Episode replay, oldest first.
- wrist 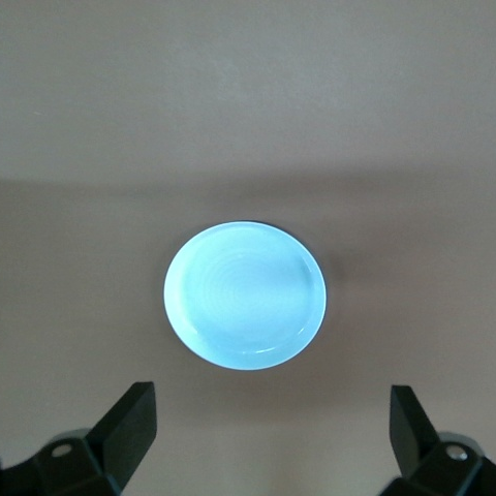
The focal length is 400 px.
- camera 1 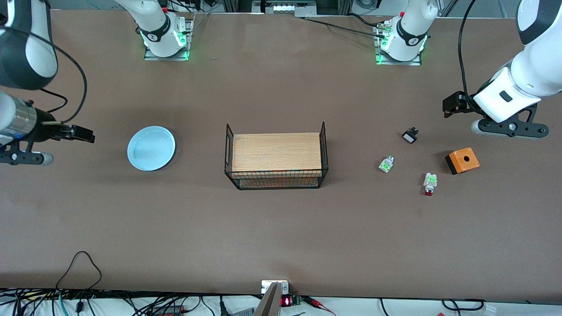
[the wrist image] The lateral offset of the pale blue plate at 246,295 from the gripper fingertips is 2 in left.
